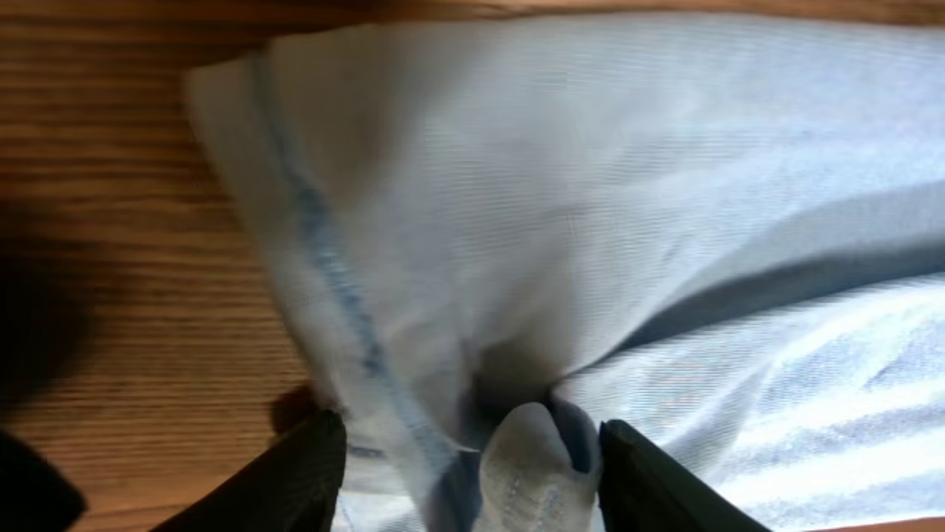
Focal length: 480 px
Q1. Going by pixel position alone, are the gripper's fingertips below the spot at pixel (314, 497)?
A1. No.

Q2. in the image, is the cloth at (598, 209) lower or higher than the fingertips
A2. Higher.

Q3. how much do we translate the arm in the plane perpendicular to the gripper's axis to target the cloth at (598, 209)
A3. 0.027 m right and 0.038 m up.

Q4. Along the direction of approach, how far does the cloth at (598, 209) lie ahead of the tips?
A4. 0.027 m.

